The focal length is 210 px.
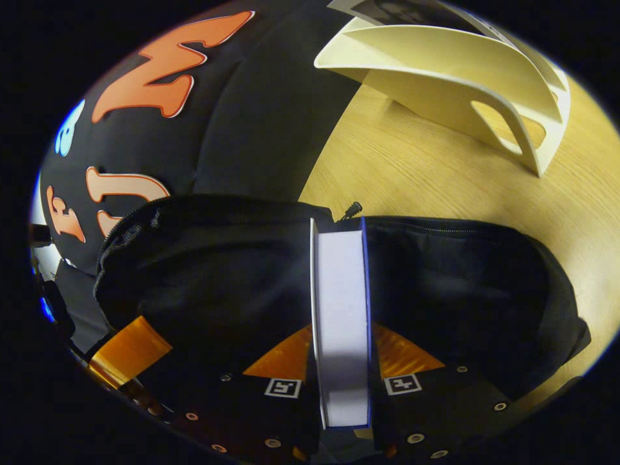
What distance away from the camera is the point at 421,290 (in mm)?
177

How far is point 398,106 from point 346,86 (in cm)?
20.2

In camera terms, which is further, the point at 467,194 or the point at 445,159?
the point at 445,159

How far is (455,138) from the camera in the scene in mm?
185

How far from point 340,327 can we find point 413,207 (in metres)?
0.213

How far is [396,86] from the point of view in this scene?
0.457 feet

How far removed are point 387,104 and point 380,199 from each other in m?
0.224

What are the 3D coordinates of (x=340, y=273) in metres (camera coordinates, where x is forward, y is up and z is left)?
(0.114, -0.026, -0.017)

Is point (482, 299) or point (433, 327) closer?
point (482, 299)

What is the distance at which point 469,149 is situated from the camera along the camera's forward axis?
0.168 meters

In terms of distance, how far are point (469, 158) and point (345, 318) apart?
23.0cm

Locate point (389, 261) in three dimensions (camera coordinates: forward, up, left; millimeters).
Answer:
(220, -38, -89)

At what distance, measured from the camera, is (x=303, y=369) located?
0.261 feet

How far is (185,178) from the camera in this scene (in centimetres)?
42.2

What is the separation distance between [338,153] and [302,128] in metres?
0.120

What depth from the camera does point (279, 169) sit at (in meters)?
0.527

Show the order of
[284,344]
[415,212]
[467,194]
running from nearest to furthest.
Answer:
1. [284,344]
2. [467,194]
3. [415,212]

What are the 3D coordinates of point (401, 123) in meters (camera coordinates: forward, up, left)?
(0.275, 0.208, -0.145)

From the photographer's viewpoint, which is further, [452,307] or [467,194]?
[467,194]

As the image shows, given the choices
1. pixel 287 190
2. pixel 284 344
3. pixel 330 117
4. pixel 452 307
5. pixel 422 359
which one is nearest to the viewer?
pixel 422 359

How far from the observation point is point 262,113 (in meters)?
0.382

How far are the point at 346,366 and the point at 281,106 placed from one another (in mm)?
510

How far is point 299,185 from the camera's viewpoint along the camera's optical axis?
23.65 inches
